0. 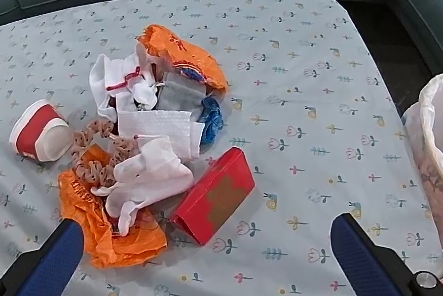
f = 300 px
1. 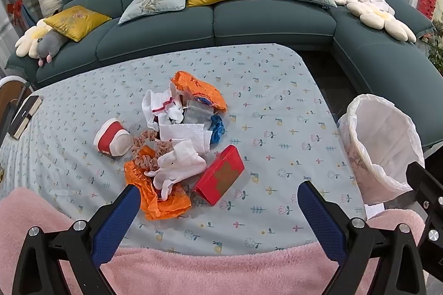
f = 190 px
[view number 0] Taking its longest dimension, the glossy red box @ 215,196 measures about 95 mm.
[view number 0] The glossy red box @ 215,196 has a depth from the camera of 290 mm.
